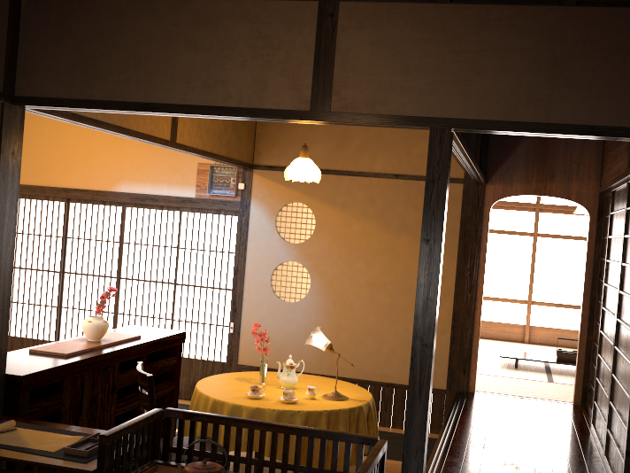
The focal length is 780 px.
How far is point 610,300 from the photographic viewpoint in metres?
5.94

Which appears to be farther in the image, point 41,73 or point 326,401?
point 326,401

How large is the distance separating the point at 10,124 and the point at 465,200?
4.47 m

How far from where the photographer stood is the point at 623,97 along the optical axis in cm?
351

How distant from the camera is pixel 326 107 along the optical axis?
3.86m

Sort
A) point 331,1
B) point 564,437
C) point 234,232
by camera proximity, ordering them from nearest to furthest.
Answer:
point 331,1, point 564,437, point 234,232

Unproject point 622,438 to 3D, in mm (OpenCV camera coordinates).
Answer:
(1896, 1241, 4749)

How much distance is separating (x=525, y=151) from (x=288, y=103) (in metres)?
4.07

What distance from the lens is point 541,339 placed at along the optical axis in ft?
37.3

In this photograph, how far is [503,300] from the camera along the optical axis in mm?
11520

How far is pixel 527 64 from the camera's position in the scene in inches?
143

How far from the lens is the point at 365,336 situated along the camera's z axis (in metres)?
7.76

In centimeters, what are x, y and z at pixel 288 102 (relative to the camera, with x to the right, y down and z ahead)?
(-13, -67, 391)

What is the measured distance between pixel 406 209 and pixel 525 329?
4.67 m

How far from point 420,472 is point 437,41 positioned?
6.76ft

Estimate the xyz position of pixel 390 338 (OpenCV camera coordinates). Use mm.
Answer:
(746, 1006, 7692)

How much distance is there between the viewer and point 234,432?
5.28 meters

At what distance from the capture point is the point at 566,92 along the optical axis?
11.7 feet

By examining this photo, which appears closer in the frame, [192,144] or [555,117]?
[555,117]

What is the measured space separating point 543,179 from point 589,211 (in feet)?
1.70

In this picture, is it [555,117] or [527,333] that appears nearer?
[555,117]

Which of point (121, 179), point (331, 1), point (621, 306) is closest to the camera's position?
point (331, 1)

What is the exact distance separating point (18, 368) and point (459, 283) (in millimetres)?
4274
